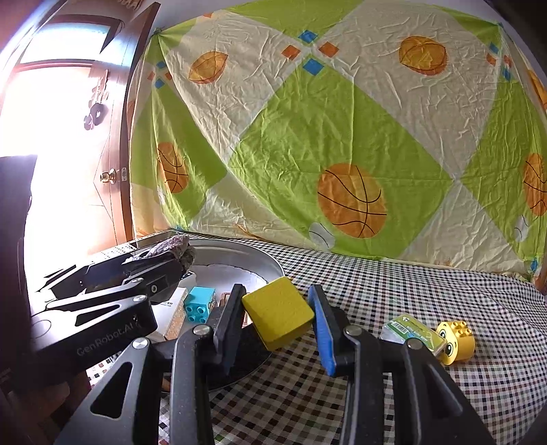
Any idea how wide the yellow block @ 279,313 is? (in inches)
1.1 inches
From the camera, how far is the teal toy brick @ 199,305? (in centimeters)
23.2 centimeters
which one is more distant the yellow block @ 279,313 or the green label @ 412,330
the green label
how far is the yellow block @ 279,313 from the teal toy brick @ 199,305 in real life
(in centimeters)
17.0 centimeters
